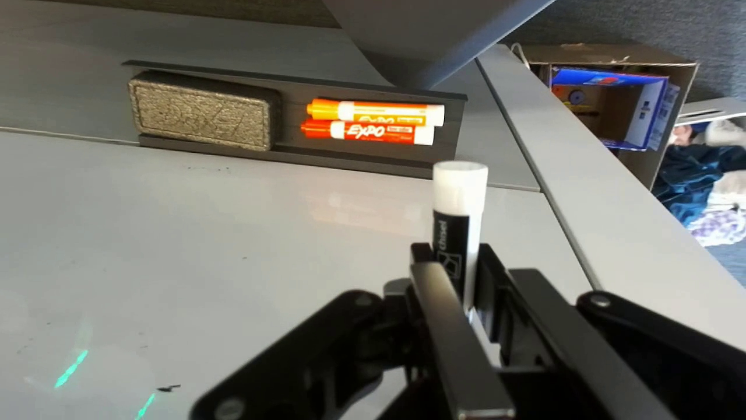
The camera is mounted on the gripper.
<question>If the eraser swapped spots with whatever lies at the centre of the frame, would the centre item head right or left?</question>
<answer>left</answer>
<question>To push the eraser out of the shot without it ever being centred, should the camera turn left or right?</question>
<answer>right</answer>
